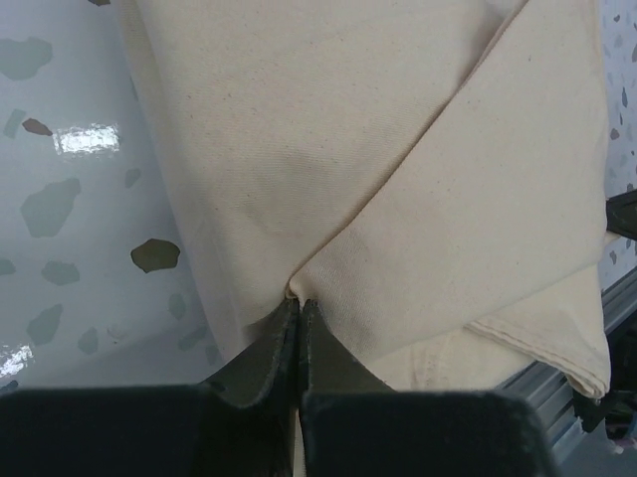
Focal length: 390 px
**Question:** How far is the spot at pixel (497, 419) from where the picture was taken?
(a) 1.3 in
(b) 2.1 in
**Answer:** (a) 1.3 in

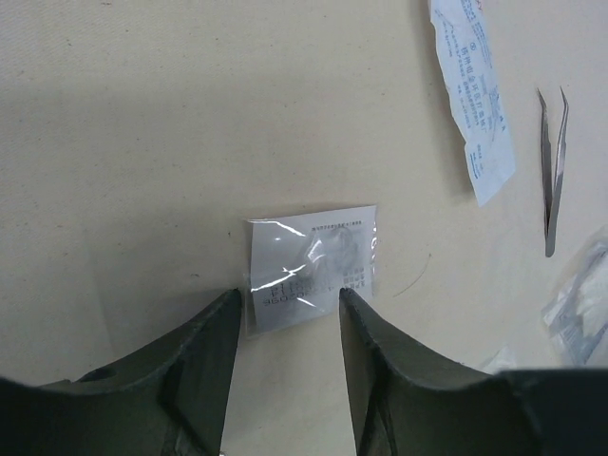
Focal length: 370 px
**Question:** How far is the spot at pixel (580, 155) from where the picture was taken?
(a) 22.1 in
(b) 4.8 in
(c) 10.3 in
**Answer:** (c) 10.3 in

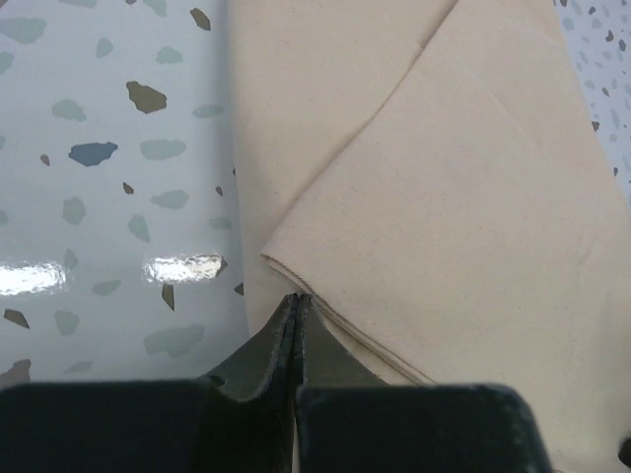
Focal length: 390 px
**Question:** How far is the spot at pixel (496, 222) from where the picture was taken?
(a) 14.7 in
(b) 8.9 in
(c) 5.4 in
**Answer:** (b) 8.9 in

